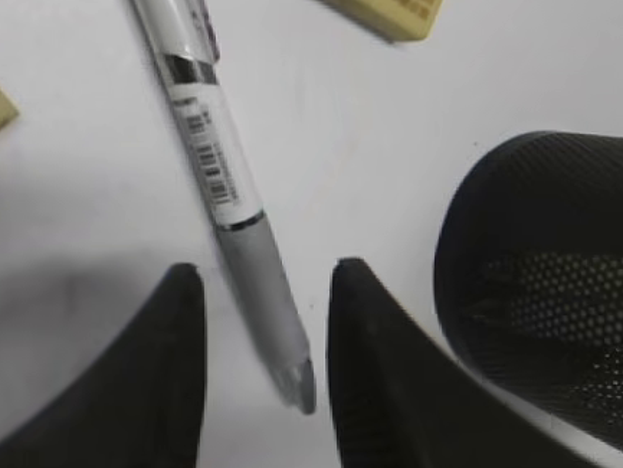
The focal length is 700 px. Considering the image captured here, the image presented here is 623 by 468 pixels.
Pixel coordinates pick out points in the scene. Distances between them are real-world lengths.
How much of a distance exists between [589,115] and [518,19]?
3.7 cm

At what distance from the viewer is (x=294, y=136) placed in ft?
0.532

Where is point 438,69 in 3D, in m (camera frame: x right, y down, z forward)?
(0.032, -0.041, 0.176)

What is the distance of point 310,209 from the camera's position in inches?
6.59

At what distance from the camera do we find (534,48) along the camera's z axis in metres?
0.188

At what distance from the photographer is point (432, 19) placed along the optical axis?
16.4 cm

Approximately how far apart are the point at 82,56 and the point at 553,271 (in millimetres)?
109

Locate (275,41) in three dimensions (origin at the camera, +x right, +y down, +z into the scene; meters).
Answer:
(-0.008, -0.043, 0.156)

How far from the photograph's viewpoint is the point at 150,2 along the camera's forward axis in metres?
0.141

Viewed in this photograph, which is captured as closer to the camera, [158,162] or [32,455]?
[32,455]

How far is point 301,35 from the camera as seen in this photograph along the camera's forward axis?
158 millimetres

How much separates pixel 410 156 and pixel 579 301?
51 millimetres

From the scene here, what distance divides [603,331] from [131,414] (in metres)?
0.108

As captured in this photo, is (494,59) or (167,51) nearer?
(167,51)

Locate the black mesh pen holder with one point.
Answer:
[599,287]

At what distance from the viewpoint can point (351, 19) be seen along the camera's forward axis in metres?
0.163

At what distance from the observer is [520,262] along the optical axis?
0.163 meters

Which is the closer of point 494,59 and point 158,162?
point 158,162

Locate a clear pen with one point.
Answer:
(200, 118)
